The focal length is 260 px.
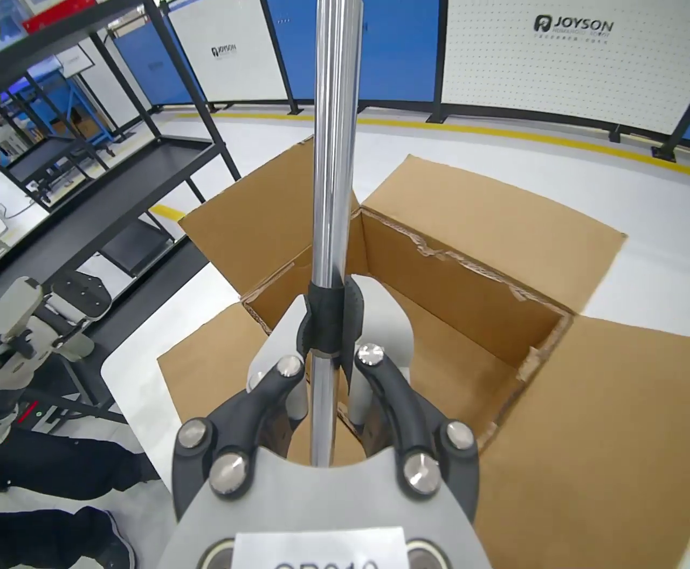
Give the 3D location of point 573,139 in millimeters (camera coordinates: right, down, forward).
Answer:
(1600, -948, 1608)

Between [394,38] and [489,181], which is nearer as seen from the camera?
[489,181]

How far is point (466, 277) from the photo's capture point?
322 mm

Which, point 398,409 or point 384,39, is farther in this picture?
point 384,39

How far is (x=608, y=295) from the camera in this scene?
38.75 inches

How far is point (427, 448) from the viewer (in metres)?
0.062

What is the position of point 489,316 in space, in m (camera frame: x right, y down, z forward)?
(0.201, 0.048, 0.336)

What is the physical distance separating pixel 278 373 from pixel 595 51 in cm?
234.2

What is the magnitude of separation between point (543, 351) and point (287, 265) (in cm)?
31.3

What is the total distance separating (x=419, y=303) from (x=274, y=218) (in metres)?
0.281

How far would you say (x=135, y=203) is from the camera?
1.933 ft

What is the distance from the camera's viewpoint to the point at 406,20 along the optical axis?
1686mm

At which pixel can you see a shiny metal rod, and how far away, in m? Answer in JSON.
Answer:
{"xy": [335, 162], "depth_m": 0.099}

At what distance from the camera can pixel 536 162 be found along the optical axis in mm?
1544

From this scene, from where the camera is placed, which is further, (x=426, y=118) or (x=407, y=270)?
(x=426, y=118)

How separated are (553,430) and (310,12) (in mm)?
2721

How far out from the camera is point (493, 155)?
167.1 centimetres

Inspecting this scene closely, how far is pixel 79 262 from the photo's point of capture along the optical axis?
538 mm
